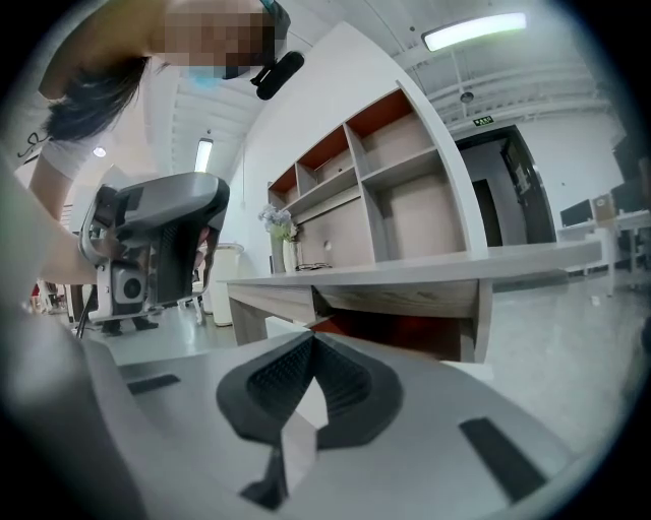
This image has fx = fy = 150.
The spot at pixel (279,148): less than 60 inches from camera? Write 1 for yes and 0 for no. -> 1
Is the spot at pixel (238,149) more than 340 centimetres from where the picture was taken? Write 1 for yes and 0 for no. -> 0
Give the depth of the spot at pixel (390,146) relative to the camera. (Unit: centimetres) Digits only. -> 46.3
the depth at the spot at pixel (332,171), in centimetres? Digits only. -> 66.7
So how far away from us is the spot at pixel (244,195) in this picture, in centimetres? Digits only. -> 157.4
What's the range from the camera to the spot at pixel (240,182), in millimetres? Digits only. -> 1699
